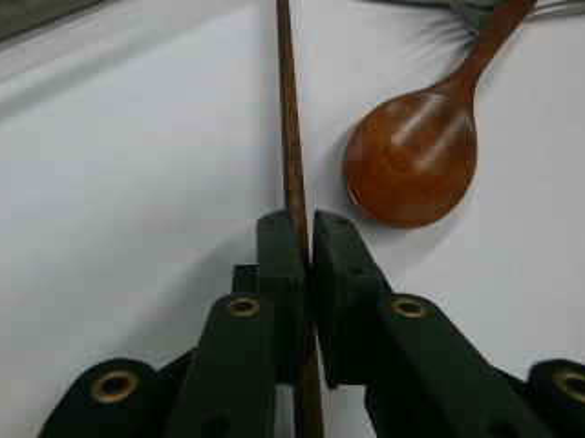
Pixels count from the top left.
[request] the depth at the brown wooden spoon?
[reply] 123mm
